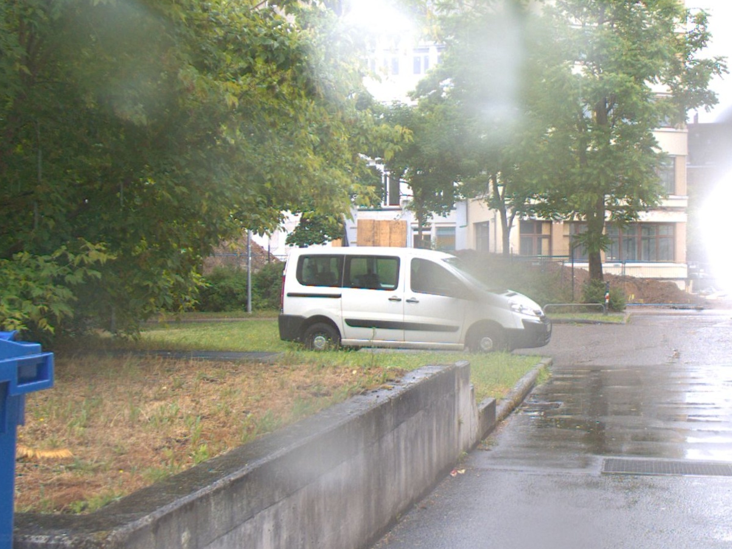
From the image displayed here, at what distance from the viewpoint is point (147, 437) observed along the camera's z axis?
459cm

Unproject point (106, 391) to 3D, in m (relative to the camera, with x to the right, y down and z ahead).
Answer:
(-1.63, 0.70, 6.38)

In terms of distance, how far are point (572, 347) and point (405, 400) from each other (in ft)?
44.0

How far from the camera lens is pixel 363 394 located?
240 inches

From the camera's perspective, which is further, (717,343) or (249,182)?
(717,343)

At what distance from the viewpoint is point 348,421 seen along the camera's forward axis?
16.9ft

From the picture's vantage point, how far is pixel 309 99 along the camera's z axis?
810cm

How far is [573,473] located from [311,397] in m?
2.68

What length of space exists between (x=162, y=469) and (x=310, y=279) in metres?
14.0

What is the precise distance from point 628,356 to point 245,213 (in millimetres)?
9431

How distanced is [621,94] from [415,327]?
16.4 metres

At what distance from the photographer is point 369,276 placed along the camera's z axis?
17.2 metres

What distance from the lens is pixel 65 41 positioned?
24.0ft

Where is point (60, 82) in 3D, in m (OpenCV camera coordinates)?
(-2.30, -1.38, 7.65)

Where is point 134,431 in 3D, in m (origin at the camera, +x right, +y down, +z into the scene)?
(-1.07, 0.69, 4.70)

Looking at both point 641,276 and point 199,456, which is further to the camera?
point 641,276

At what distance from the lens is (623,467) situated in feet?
25.5

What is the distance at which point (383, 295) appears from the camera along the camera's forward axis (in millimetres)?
17186

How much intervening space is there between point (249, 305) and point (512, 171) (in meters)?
10.00

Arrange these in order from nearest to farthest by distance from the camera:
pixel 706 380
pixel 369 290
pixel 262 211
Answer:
pixel 262 211, pixel 706 380, pixel 369 290

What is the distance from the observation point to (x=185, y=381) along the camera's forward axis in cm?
665

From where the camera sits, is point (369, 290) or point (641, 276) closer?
point (369, 290)

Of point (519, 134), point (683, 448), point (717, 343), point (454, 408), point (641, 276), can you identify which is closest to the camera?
point (454, 408)
